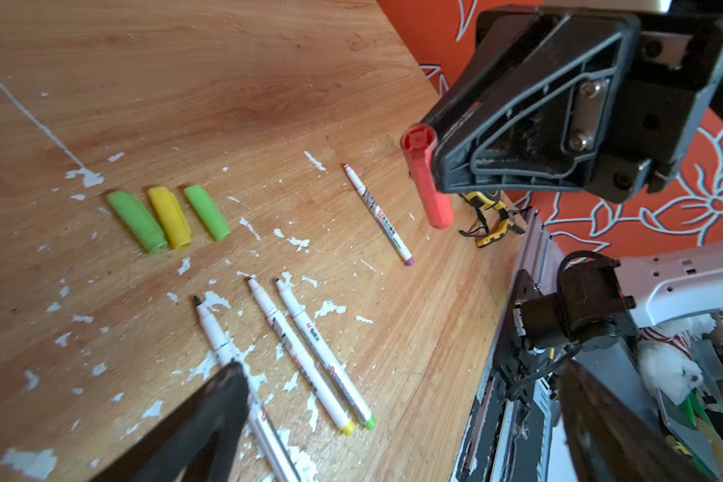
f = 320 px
Input: Which is it in the photo: is the yellow cap at pixel (170, 216) to the left or to the right of the red pen cap at pixel (430, 187)?
Output: Left.
Input: If the yellow cap at pixel (170, 216) were pushed to the red pen cap at pixel (430, 187), would it move closer to the viewer or farther from the viewer?
Output: Closer.
